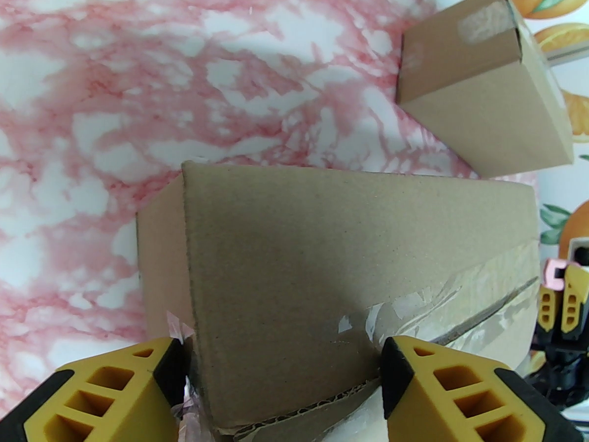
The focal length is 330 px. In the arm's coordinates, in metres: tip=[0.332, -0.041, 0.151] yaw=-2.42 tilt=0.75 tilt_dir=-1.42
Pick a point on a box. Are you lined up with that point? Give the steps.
Box: at (477, 81)
Spot straight below the gripper: (264, 344)
Gap right in the picture ≈ 0.245 m
Gap up in the picture ≈ 0.174 m
Picture right, in the arm's axes = (cos(yaw), sin(yaw)) = (cos(-2.42), sin(-2.42)) = (-0.751, -0.661)
Picture up, in the arm's axes = (-sin(yaw), cos(yaw)) = (0.661, -0.751)
Move = gap right · picture right + gap up · picture up = 0.245 · (-0.751, -0.661) + 0.174 · (0.661, -0.751) = (-0.069, -0.293) m
Goal = tip + move = (0.332, -0.041) + (-0.069, -0.293) = (0.263, -0.334) m
Length of the move = √((-0.069)² + (-0.293)²) = 0.301 m
Lined up (within 0.02 m)? 0.301 ≥ 0.02, so no
